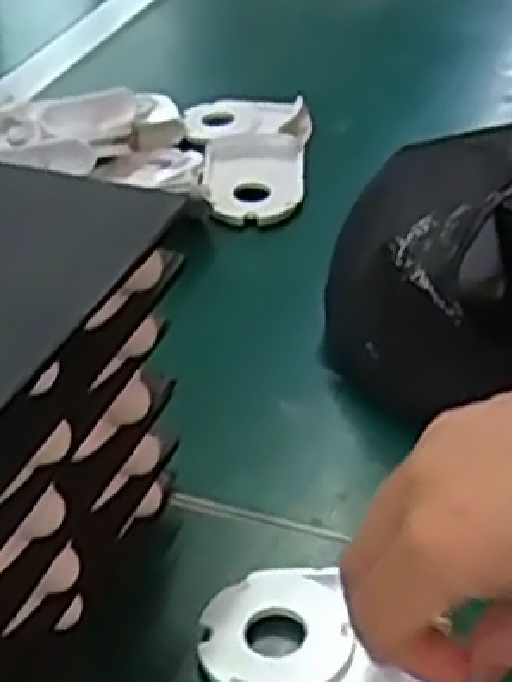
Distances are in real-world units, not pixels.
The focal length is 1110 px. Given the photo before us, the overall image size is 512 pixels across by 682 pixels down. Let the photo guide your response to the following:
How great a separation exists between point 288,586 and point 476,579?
0.122 m

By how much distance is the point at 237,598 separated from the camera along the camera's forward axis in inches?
15.57

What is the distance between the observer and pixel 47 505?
0.348 meters

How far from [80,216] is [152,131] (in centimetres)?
36.8

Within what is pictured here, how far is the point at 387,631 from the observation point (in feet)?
1.022

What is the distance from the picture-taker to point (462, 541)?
0.942 ft

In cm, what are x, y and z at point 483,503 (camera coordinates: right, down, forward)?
(5.9, 4.2, 28.7)

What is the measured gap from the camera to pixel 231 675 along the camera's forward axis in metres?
0.367

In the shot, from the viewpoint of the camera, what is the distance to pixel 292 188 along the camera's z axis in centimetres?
65.3

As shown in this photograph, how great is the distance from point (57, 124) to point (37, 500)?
36.3 centimetres

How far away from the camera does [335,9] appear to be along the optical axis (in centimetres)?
116.6

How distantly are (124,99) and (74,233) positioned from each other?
1.107ft

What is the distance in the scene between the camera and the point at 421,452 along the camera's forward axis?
1.002 ft

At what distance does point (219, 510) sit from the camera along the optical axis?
1.462ft

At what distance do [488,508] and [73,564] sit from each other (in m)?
0.146

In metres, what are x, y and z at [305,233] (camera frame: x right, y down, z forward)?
(0.029, -0.062, 0.648)

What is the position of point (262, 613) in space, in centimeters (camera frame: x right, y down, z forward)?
(0.2, 9.6, 38.9)
